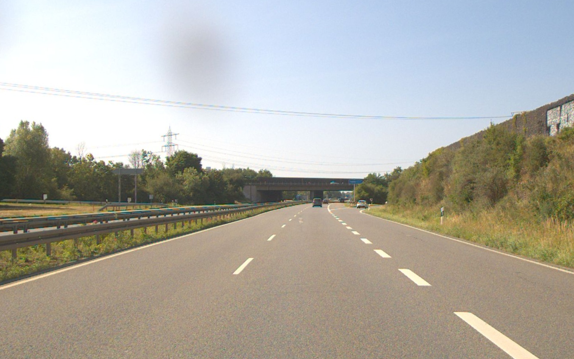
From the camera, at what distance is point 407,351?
6.77 m

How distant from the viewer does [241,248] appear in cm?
2125

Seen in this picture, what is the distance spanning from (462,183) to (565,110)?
26.4 ft

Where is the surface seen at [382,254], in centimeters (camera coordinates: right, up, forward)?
(269, -202, 1919)

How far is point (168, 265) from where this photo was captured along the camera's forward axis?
50.8 ft

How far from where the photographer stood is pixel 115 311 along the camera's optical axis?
29.9 feet

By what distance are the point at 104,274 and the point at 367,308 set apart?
6.18 m

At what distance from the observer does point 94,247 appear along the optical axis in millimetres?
20334

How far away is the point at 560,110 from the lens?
4064cm

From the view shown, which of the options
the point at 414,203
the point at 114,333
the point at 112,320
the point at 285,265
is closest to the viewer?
the point at 114,333

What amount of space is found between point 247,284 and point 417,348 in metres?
5.36

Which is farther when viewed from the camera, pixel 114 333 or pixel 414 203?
pixel 414 203

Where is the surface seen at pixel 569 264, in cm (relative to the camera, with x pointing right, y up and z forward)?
(694, -198, 1644)

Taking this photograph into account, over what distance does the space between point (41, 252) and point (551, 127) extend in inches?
1329

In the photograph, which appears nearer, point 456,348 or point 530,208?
point 456,348

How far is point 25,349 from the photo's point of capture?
6.89 m

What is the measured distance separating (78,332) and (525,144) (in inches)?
1525

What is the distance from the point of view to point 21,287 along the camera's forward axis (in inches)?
459

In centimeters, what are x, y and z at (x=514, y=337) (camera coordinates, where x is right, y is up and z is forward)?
(257, -169, 755)

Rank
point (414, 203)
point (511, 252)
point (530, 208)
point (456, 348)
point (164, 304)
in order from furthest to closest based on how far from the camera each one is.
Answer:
point (414, 203) > point (530, 208) > point (511, 252) > point (164, 304) > point (456, 348)

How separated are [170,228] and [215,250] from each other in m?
12.8

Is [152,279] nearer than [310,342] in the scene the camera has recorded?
No

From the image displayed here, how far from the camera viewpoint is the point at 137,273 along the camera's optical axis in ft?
45.0
